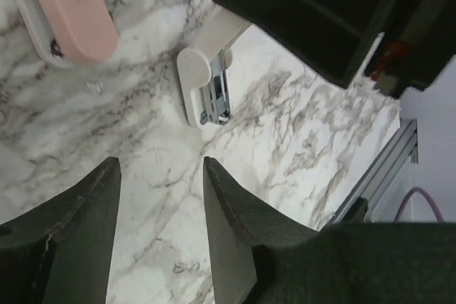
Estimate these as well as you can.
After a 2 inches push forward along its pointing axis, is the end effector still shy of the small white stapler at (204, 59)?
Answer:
Yes.
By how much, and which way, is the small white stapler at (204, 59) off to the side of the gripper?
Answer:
Roughly 2.4 centimetres right for the small white stapler at (204, 59).
